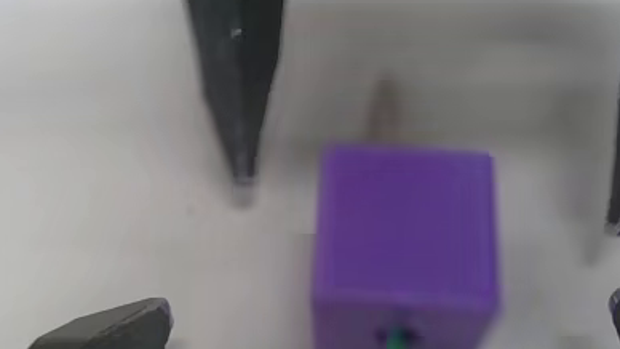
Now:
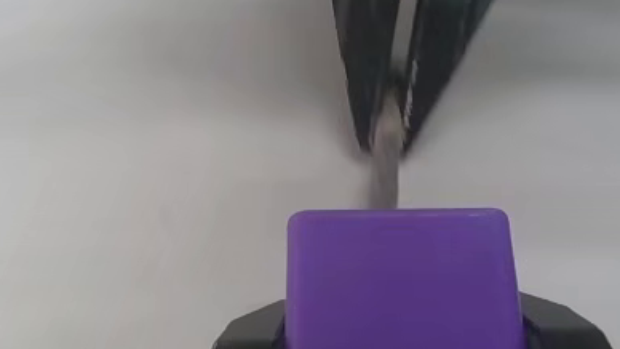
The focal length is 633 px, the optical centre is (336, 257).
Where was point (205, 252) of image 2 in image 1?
[232, 238]
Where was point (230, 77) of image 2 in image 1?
hidden
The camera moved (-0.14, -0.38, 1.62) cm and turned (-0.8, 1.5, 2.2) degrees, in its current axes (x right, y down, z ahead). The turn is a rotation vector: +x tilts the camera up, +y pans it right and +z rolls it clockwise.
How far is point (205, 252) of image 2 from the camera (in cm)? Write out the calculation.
Same point in image 1: (232, 238)
Lens distortion: small
With the camera's turn undone = (232, 238) rotated by (0.8, -1.5, -2.2) degrees = (214, 233)
Shift in y = 233 - 252 = -19 px
Pixels from centre = 233 - 257 = -24 px
Depth = (focal length * move down - pixels from centre * move ahead) / shift = (633 * (-0.38) - (-24) * 1.62) / (-19) = (-240.54 - (-38.88)) / (-19) = -201.66 / (-19) = 10.6 cm
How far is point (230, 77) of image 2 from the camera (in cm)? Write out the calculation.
Same point in image 1: hidden, so can't triangulate
Depth: about 13.1 cm
